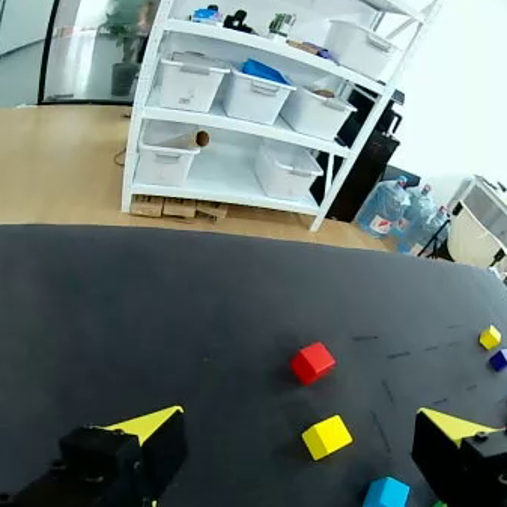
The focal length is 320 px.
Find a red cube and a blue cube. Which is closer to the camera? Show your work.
Red cube: pixel (312, 361), depth ≈ 31.8 cm
Blue cube: pixel (385, 497), depth ≈ 24.2 cm
Compare the depths: 24.2 < 31.8
Closer to the camera: blue cube
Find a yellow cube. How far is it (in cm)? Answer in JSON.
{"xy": [325, 437], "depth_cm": 26.6}
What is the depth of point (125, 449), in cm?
6.4
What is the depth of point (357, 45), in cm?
108.2
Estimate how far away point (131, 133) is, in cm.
113.5
